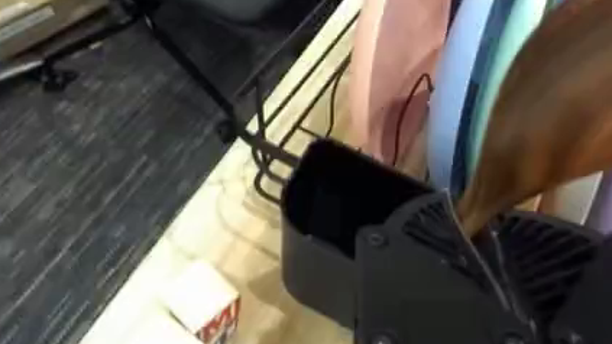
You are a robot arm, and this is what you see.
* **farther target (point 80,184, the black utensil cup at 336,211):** point 80,184
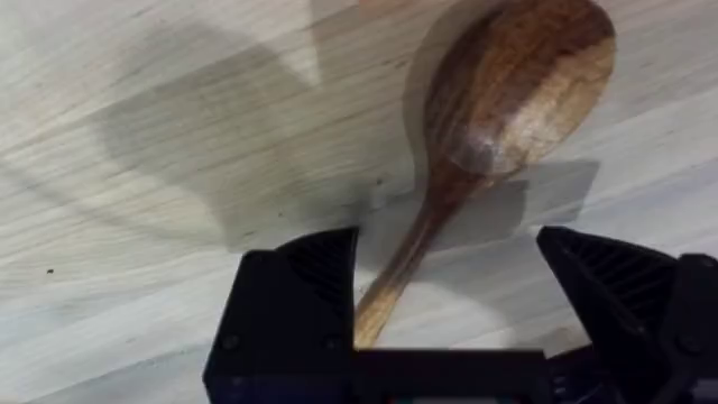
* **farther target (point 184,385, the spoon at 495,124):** point 184,385
